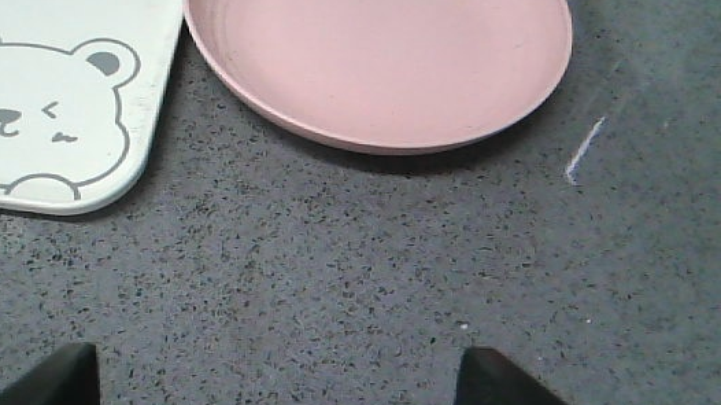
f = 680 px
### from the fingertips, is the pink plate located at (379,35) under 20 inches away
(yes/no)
yes

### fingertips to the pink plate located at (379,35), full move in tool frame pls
2.1 inches to the right, then 1.4 inches up, then 10.9 inches forward

